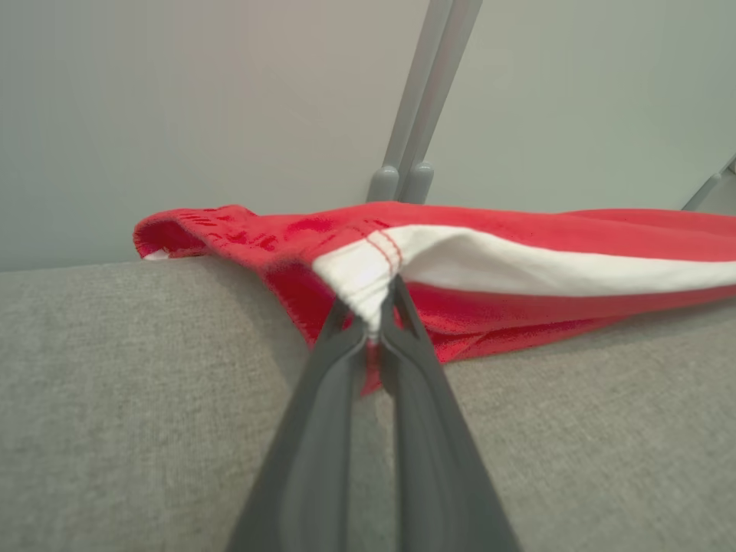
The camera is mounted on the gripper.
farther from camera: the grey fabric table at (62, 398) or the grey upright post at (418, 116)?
The grey upright post, by depth.

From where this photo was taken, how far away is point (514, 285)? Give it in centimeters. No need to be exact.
It's 12 cm away.

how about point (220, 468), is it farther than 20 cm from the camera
no

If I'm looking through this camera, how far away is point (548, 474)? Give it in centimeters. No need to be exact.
Roughly 11 cm.

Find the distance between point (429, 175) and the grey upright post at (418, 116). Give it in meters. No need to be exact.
approx 0.09 m

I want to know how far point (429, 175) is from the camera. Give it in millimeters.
Looks like 522 mm.

